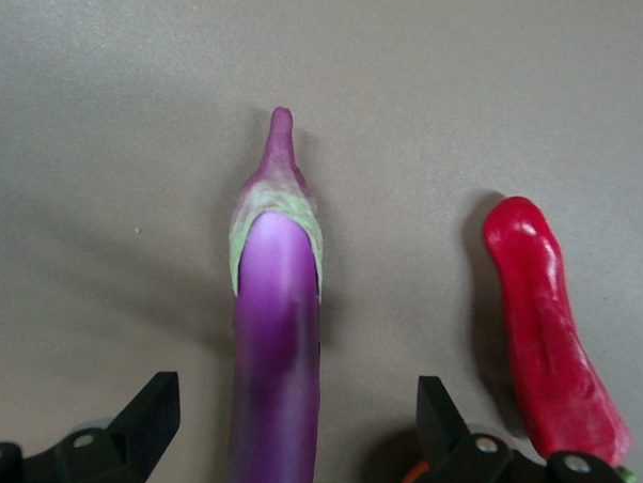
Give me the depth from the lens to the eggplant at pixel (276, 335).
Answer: about 15 cm
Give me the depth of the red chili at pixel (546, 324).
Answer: about 17 cm
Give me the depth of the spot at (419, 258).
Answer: about 19 cm
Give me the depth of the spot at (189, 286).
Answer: about 19 cm
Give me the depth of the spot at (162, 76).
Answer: about 17 cm
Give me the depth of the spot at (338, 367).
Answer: about 20 cm
